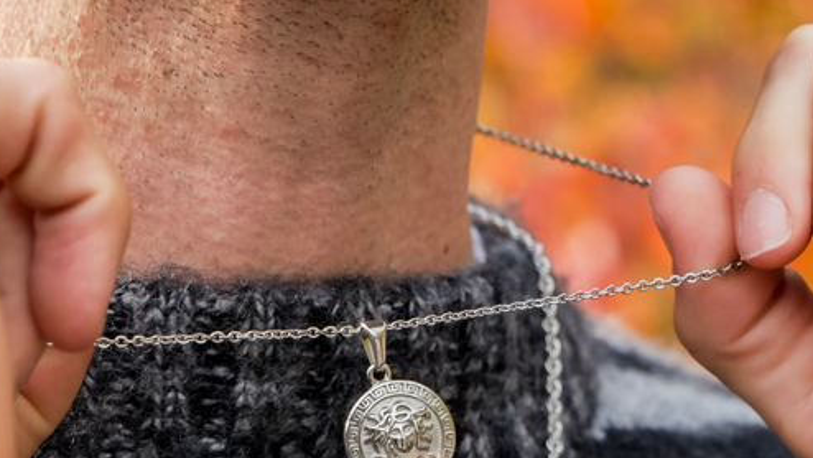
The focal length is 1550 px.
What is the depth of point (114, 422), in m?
0.300
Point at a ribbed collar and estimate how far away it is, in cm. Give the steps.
Pixel: (301, 389)
Opposite edges: (45, 443), (588, 350)
Size in pixels = sqrt((588 - 45)^2 + (443 - 350)^2) = 551 px
True size ≈ 10.8 cm
Depth = focal length * true size / size in pixels = 1550 * 10.8 / 551 = 30.4 cm
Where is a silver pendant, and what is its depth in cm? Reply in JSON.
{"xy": [397, 427], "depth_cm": 30.9}
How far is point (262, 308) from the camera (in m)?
0.300
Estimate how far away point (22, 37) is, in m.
0.315
